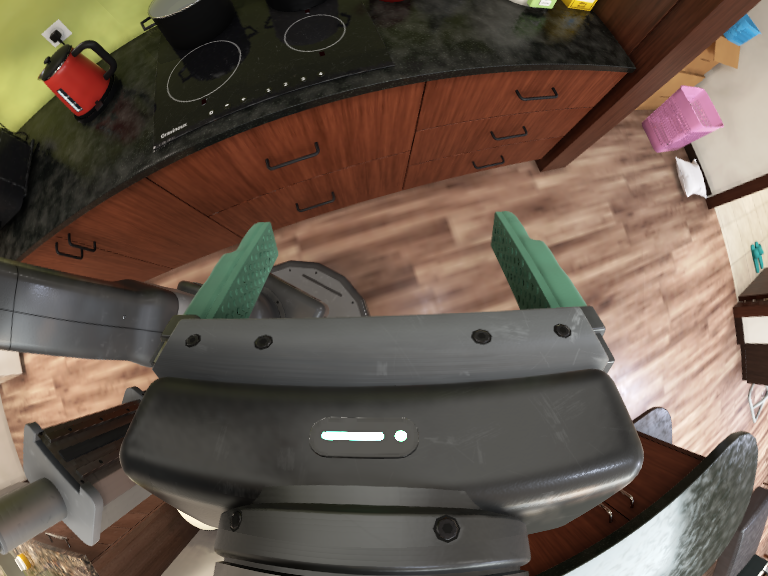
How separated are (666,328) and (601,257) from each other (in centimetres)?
67.3

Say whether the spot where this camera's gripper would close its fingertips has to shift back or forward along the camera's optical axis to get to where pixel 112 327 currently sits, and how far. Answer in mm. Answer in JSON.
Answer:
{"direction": "forward", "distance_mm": 87}

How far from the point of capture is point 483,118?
0.922 m

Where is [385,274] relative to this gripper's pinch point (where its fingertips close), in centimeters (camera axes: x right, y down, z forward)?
(0.7, -3.1, 128.0)

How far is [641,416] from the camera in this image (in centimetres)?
92.4

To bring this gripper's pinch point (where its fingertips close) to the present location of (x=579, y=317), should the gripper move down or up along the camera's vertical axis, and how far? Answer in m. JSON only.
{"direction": "down", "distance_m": 0.035}

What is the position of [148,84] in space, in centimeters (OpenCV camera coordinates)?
(-63.8, -55.2, 61.5)

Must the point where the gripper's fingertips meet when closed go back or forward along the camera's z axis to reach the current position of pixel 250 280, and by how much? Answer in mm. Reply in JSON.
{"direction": "back", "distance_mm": 28}

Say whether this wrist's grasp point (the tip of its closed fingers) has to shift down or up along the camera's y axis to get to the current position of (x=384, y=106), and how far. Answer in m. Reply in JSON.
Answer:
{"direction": "up", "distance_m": 0.423}

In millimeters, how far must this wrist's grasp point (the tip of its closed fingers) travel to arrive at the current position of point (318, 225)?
1349

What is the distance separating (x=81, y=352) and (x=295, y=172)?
82.9 cm

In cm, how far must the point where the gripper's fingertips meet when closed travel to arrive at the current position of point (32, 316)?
30.5

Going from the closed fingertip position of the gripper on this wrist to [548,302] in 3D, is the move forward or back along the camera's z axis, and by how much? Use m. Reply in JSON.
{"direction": "back", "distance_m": 0.063}

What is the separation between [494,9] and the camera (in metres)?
0.660

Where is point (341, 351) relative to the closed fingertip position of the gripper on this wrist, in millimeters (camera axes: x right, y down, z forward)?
(-8, 42, -91)

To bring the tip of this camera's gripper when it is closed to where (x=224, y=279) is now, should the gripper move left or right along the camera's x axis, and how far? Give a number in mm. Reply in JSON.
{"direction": "left", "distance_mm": 61}

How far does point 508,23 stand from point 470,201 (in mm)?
888

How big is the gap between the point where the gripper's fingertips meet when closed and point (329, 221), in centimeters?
134.6

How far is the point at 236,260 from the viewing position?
12.8cm

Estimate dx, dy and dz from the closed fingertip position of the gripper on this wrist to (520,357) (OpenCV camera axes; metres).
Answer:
(0.030, 0.043, -0.096)
